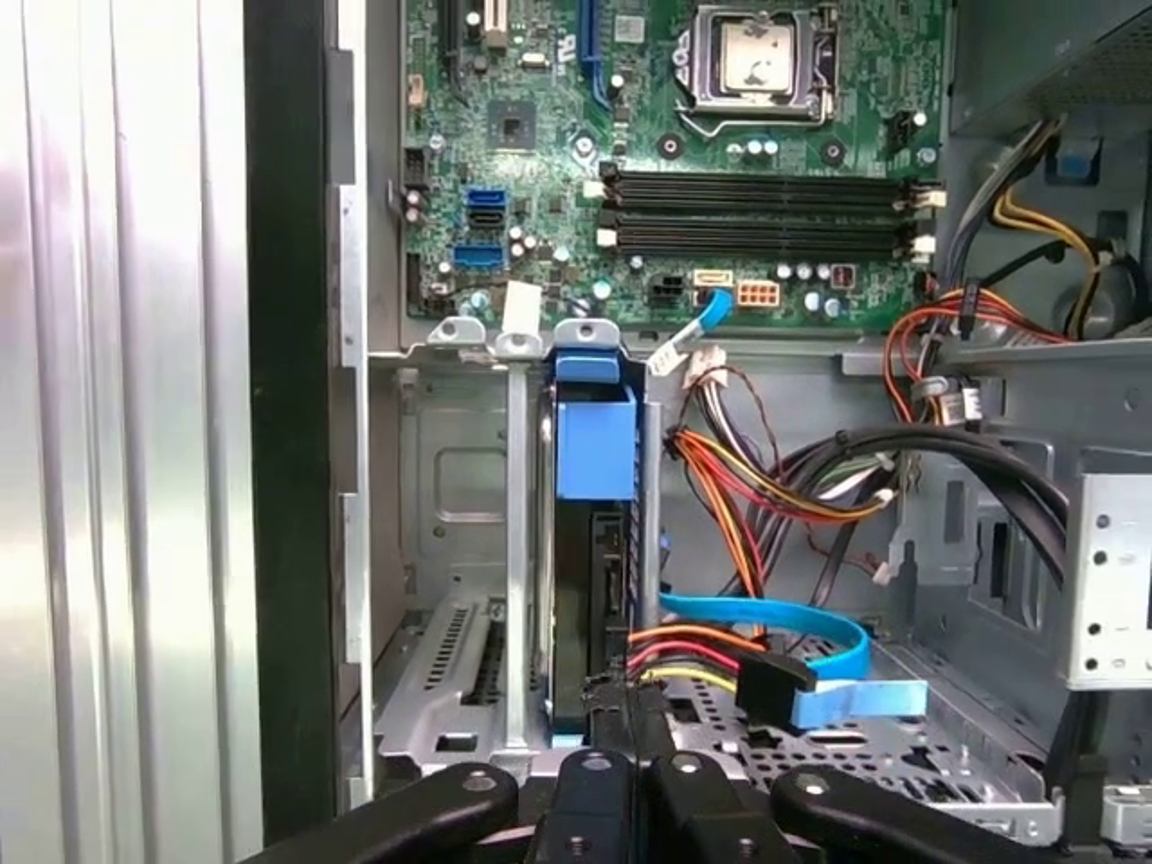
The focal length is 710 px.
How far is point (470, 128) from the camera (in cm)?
32.1
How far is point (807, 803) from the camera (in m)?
0.10
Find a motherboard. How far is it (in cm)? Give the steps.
Position in the image: (634, 157)
Opposite edges: (402, 165), (936, 165)
Size in the image = 936 - 402 = 534 px
Physical size ≈ 24.5 cm
Distance = focal length · physical size / size in the image = 710 · 24.5 / 534 = 32.6 cm
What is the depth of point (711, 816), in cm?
9.7
